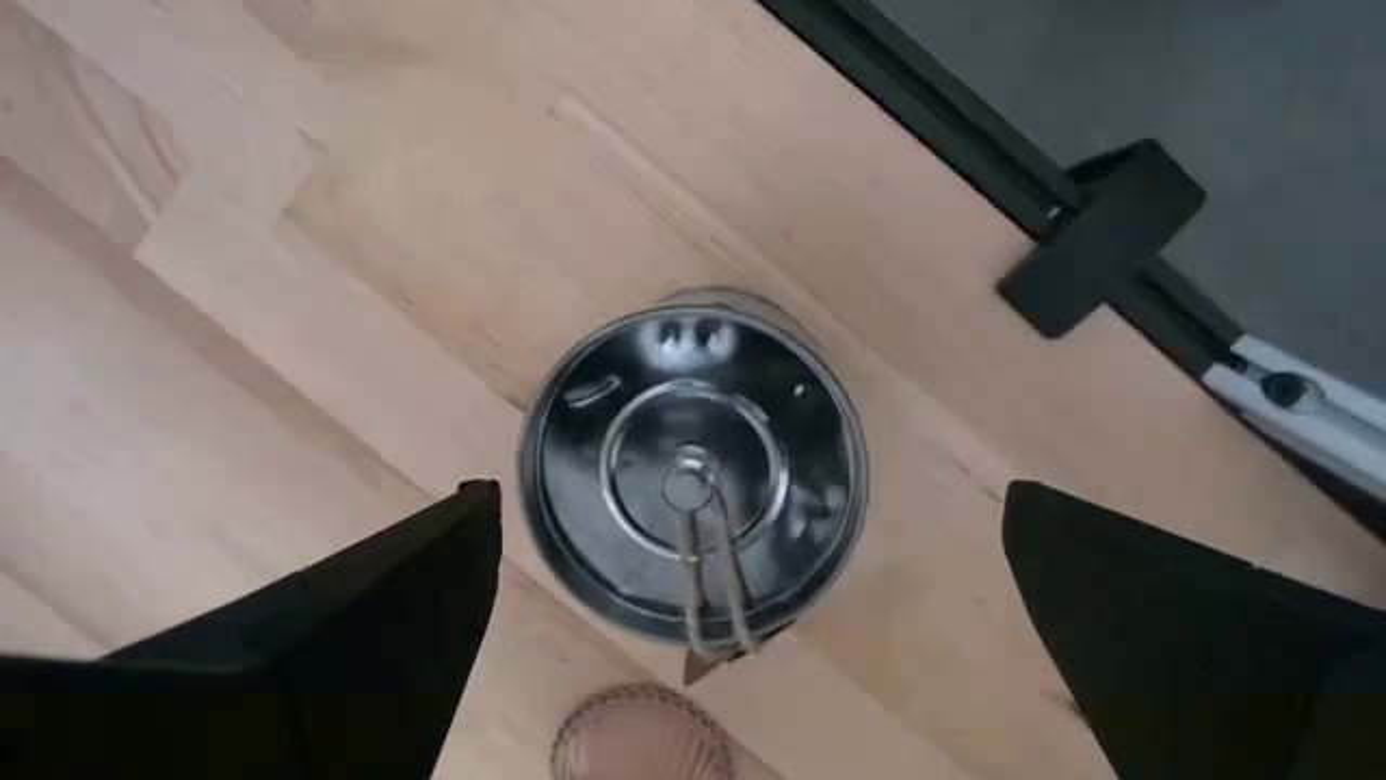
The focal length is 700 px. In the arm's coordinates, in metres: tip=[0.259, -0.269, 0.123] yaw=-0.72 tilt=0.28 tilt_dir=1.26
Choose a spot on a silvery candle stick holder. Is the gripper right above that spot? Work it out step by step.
Silvery candle stick holder: at (694, 499)
Where the gripper would land: (768, 465)
Error right in the picture ≈ -0.017 m
Error up in the picture ≈ -0.008 m
Picture right, in the arm's axes = (cos(yaw), sin(yaw)) = (cos(-0.72), sin(-0.72)) = (0.752, -0.659)
Picture up, in the arm's axes = (-sin(yaw), cos(yaw)) = (0.659, 0.752)
Move = error right × picture right + error up × picture up = -0.017 × (0.752, -0.659) + (-0.008) × (0.659, 0.752) = (-0.018, 0.005) m
Target = tip + move = (0.259, -0.269) + (-0.018, 0.005) = (0.241, -0.264) m
Length of the move = √((-0.018)² + 0.005²) = 0.019 m
Lined up (within 0.02 m)? 0.019 < 0.02, so yes
